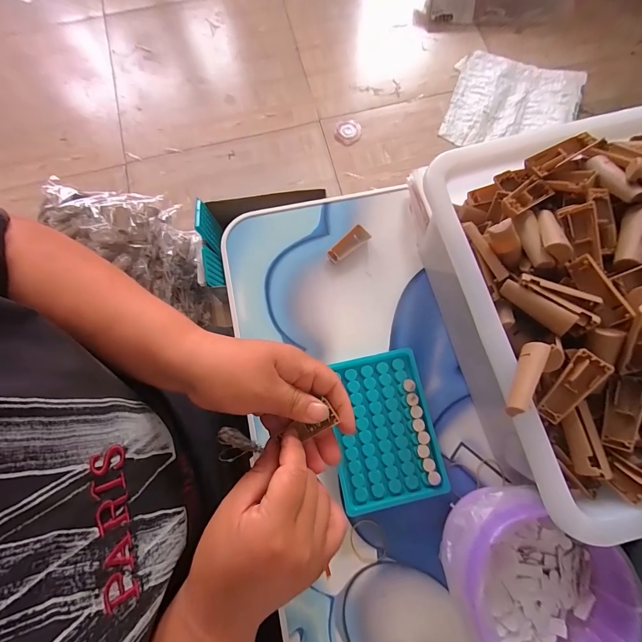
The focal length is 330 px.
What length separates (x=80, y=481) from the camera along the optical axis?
7.36 inches

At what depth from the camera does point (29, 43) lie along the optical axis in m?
1.13

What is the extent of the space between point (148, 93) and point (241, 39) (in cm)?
37.1

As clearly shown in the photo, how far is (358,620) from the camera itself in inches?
11.21

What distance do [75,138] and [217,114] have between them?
1.441 feet

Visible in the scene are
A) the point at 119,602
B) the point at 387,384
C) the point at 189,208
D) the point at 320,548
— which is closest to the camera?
the point at 119,602

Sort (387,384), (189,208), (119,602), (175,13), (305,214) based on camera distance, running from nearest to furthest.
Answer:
1. (119,602)
2. (387,384)
3. (305,214)
4. (189,208)
5. (175,13)

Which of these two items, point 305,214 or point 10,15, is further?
point 10,15

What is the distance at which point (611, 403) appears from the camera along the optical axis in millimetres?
229

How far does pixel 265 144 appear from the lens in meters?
1.01

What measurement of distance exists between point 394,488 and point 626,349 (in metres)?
0.20

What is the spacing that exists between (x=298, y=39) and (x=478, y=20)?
0.63m

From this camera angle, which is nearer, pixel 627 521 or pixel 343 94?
pixel 627 521

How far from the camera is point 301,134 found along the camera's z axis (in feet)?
3.30

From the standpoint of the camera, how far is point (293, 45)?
1.19 m

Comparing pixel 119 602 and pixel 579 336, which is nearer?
pixel 119 602

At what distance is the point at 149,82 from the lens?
108.0 cm

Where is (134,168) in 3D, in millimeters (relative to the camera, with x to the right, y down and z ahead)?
(-554, -455, 982)

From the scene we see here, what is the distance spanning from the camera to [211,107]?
1.03 m

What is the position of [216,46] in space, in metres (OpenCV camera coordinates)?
(-0.353, -0.931, 1.117)

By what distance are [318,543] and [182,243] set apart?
722 mm

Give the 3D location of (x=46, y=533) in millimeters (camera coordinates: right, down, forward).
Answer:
(-140, 108, 168)

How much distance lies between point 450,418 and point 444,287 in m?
0.13
